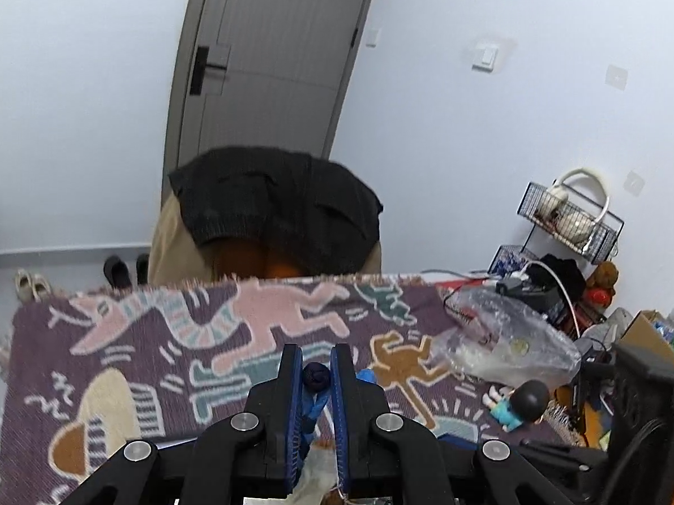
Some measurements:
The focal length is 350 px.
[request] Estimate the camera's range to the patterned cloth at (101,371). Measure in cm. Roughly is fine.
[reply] I'd estimate 37 cm.
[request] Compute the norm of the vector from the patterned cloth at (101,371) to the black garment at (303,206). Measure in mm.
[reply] 530 mm
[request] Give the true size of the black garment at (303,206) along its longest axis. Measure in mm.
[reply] It's 486 mm long.
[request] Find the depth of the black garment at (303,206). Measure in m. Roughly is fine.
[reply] Its depth is about 0.76 m.
